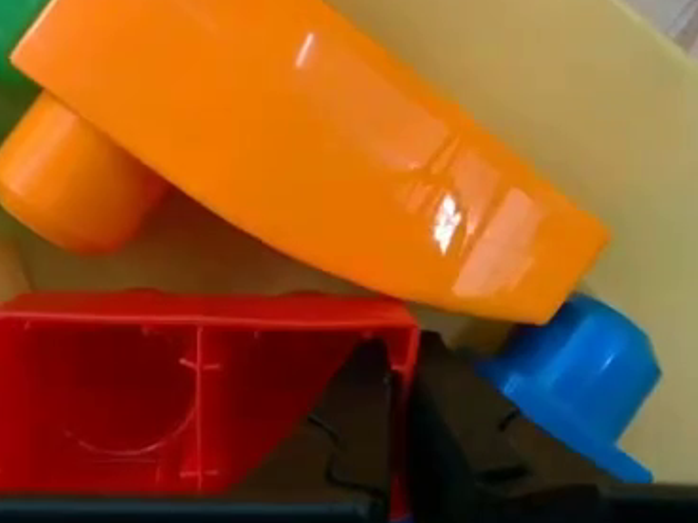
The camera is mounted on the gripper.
(1) how far pixel (583, 162) from the red block seen at (173, 389)
(in inches)
Solution: 3.9 in
(2) Say how far pixel (332, 118) is from pixel (42, 429). (in inches)
Solution: Estimated: 2.7 in.
(3) Find the depth of pixel (285, 76). (in inches)
Solution: Estimated at 3.8 in.
(4) How distant is pixel (308, 116) from pixel (365, 343), in inches?
Solution: Approximately 1.5 in.
(5) What's the depth of pixel (509, 107) in this frame, in inches?
Solution: Depth: 5.3 in.
(6) From this vantage point, how far off is the red block seen at (173, 389), in inches?
Solution: 4.2 in or so.
(7) Can you tell how far pixel (308, 116) is from the camera, in inches?
Solution: I'd say 3.8 in.
(8) Distance of pixel (583, 162) from the lens, in inches?
Solution: 5.4 in from the camera.
